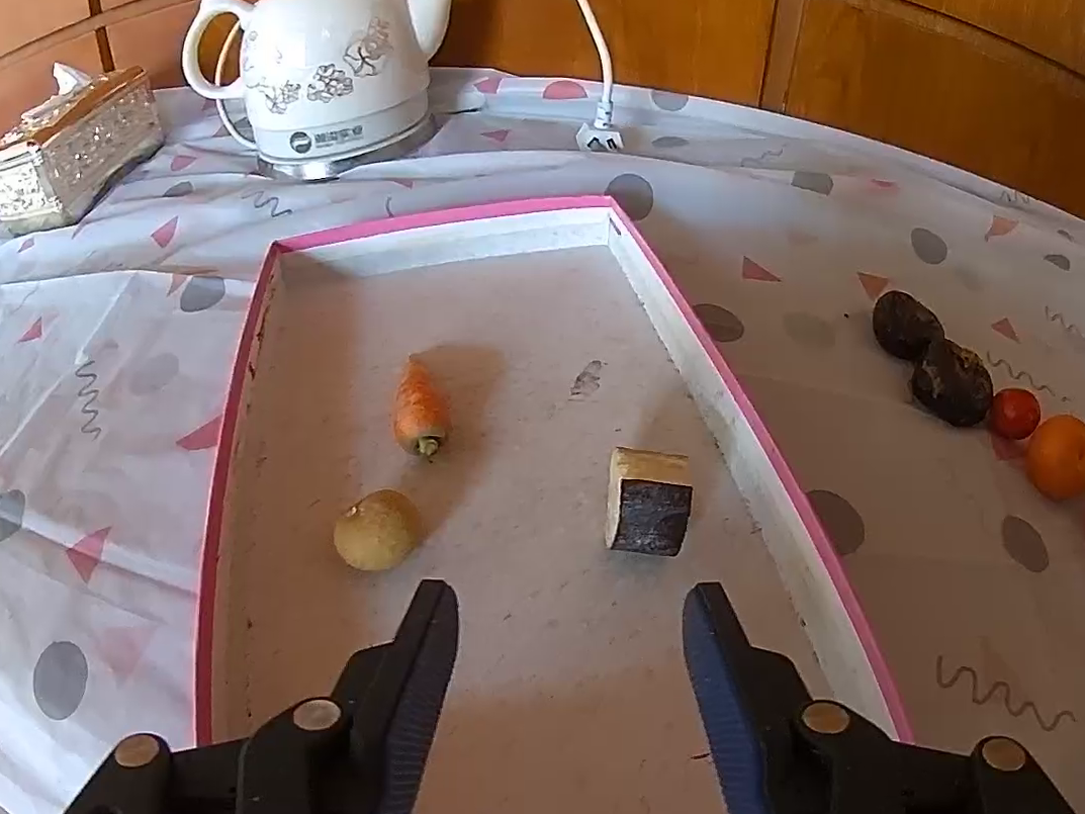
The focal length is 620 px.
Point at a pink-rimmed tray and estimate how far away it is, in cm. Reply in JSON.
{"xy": [569, 765], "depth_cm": 16.1}
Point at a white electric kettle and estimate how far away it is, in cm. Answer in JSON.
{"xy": [339, 50], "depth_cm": 35.6}
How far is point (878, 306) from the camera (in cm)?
30.7
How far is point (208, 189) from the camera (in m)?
0.42
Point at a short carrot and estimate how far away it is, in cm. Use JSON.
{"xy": [418, 405], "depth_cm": 22.9}
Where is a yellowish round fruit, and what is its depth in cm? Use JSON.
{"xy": [378, 533], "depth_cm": 18.9}
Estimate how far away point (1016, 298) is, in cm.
36.7
